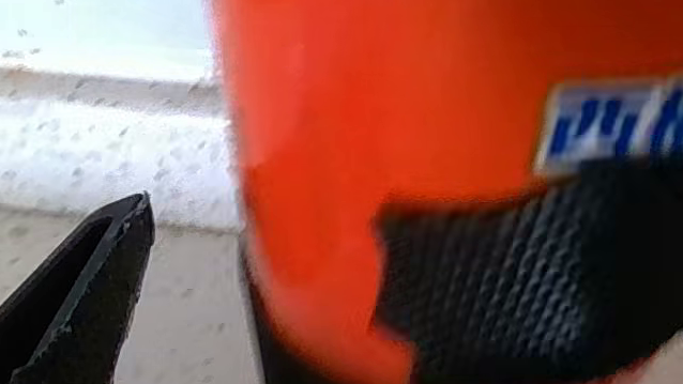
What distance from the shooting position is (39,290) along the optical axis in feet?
0.305

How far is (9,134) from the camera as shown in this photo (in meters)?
0.201

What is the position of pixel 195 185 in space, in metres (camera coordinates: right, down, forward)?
(-0.042, -0.002, 0.202)

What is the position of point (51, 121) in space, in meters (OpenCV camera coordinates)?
(-0.080, -0.019, 0.196)

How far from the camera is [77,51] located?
0.633 feet

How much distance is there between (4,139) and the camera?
0.202 metres

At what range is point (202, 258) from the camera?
20.5 cm

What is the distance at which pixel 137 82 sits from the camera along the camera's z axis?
0.194m

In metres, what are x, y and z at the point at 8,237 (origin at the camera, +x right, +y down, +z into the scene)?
(-0.101, 0.014, 0.212)

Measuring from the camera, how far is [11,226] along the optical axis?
0.708 feet

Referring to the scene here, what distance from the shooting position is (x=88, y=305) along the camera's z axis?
9.4 cm

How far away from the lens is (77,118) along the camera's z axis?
0.636 feet
